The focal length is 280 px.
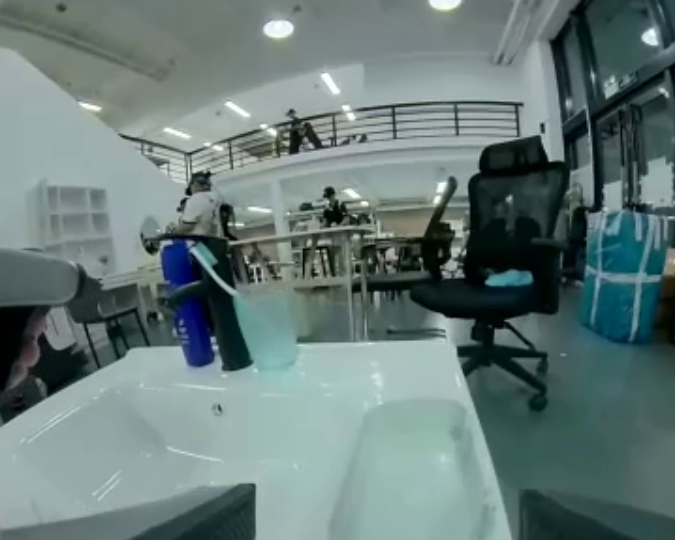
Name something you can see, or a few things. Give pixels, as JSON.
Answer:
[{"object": "soap dish", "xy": [414, 490]}]

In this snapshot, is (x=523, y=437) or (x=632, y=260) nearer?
(x=523, y=437)

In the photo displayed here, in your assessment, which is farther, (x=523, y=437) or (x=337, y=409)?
(x=523, y=437)

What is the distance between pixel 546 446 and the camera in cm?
63.7

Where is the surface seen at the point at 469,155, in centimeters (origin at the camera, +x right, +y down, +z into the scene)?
(221.9, -212.9, 475.0)

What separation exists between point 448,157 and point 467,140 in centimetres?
44.0

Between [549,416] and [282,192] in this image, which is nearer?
[549,416]

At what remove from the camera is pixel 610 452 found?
0.525 meters

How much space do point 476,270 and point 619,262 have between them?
3.525ft

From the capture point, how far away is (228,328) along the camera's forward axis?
36.5cm

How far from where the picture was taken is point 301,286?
1.897m

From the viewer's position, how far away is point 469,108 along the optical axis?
15.859ft

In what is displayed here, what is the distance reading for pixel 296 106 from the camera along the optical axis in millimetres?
6104

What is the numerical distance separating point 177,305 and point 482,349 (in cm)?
114.7

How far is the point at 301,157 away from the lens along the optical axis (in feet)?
17.665

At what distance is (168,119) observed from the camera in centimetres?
619.7

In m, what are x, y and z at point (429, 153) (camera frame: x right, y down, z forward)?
(1.549, -2.123, 4.926)

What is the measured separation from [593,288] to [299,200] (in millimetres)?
5972
